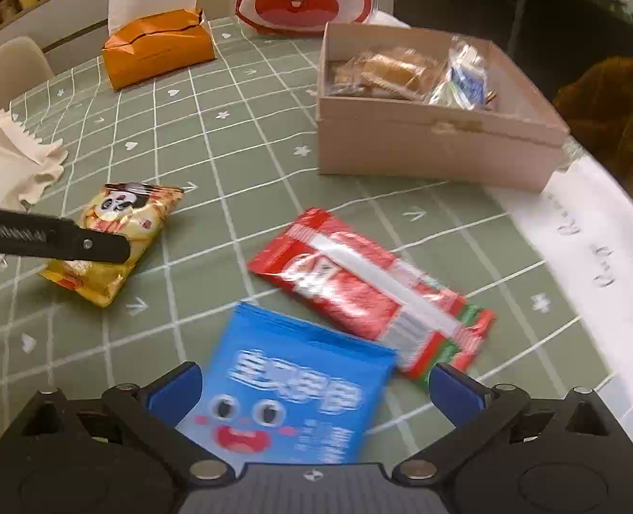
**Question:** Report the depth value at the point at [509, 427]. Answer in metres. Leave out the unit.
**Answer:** 0.067

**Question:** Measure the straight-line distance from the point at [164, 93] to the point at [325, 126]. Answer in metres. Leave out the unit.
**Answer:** 0.266

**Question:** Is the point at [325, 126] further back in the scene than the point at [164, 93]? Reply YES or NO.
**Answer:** NO.

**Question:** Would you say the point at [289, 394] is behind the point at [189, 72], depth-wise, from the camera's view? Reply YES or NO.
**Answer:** NO.

